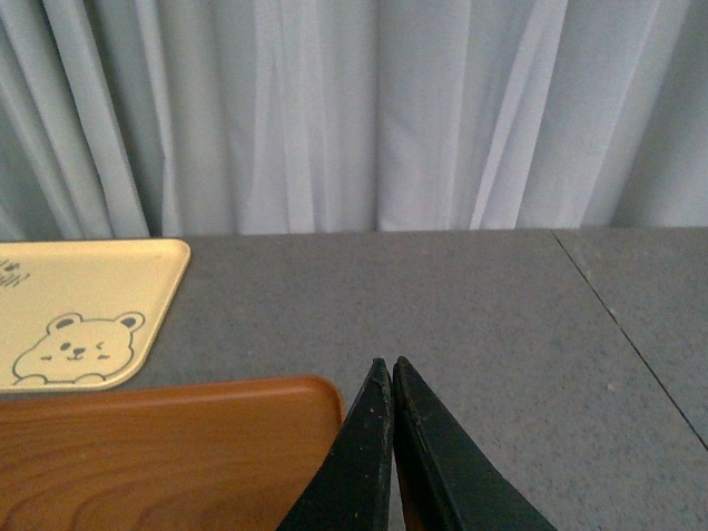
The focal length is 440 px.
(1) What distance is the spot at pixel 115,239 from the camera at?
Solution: 55.7 centimeters
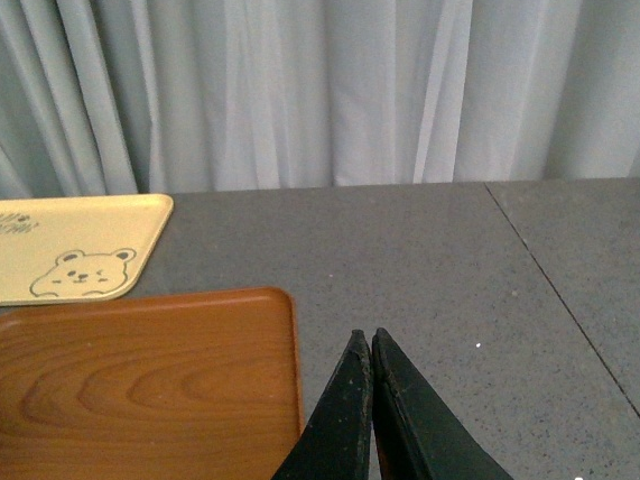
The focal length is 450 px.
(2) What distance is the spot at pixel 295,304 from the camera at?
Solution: 44.9 centimeters
